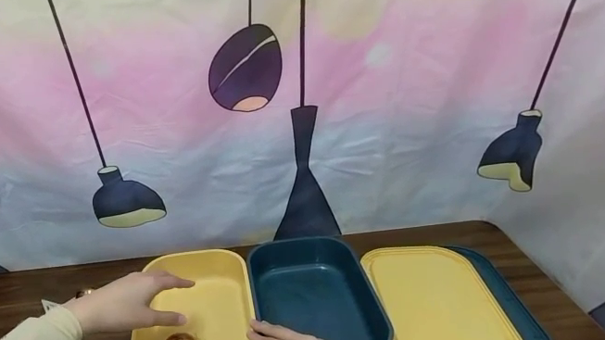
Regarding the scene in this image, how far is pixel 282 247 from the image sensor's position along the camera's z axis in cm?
71.5

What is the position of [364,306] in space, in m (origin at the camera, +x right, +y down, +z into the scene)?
(0.087, 0.219, 0.643)

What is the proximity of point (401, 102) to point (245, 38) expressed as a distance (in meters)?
0.251

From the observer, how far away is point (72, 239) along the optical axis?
2.232 ft

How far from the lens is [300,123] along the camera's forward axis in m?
0.654

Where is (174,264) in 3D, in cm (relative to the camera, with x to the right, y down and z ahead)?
(-20.1, 16.6, 65.9)

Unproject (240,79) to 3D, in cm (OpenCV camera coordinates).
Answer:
(-8.3, -13.3, 58.3)

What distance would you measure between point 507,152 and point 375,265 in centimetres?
27.6

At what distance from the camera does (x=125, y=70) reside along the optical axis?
0.519 m

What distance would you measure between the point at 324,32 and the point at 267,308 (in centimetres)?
44.5

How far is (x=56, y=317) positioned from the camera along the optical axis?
388 mm

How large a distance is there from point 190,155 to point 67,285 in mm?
389

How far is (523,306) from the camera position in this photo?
2.162 ft

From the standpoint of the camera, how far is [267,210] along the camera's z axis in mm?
735

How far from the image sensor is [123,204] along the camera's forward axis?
0.650 m

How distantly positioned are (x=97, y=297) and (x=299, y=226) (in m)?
0.419

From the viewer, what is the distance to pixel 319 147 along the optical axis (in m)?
0.692

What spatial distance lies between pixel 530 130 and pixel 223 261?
19.52 inches

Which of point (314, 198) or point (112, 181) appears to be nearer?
point (112, 181)
